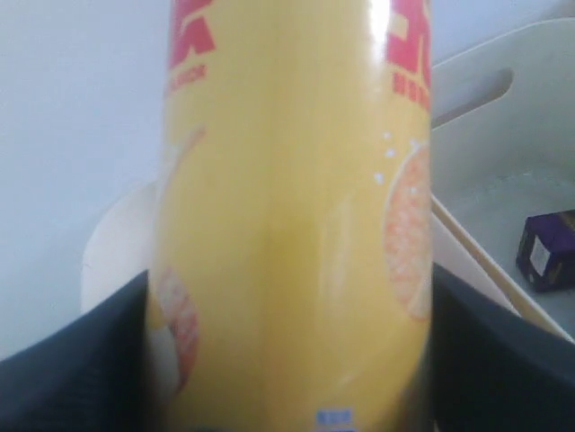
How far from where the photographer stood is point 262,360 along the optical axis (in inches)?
2.82

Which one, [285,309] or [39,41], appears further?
[39,41]

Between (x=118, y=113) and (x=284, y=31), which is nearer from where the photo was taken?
(x=284, y=31)

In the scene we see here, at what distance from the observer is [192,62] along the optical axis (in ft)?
0.279

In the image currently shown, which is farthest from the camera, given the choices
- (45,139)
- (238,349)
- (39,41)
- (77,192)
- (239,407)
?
(77,192)

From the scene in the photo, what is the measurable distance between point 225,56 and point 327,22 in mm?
19

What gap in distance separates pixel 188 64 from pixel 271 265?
0.042 metres

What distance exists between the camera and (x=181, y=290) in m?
0.080

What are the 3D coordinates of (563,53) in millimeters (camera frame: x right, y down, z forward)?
(194, -99, 312)

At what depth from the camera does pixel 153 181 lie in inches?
12.26

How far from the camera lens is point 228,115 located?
7.9 cm

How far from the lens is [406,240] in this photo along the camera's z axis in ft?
0.275

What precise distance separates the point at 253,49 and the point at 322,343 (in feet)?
0.171

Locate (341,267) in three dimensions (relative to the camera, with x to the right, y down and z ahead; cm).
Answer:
(1.0, 1.2, 7.6)

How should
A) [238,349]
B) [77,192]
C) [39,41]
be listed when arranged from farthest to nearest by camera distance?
[77,192], [39,41], [238,349]

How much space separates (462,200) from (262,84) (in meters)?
0.342

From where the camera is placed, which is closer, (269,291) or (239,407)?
(239,407)

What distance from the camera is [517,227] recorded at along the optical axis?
350 mm

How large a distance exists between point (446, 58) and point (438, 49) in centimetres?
1.3

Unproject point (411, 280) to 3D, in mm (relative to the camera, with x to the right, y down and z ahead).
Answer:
(24, 16, 84)

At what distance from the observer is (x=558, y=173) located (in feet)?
1.199

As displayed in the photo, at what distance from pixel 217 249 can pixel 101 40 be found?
0.639 feet

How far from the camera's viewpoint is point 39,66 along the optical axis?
0.225 m
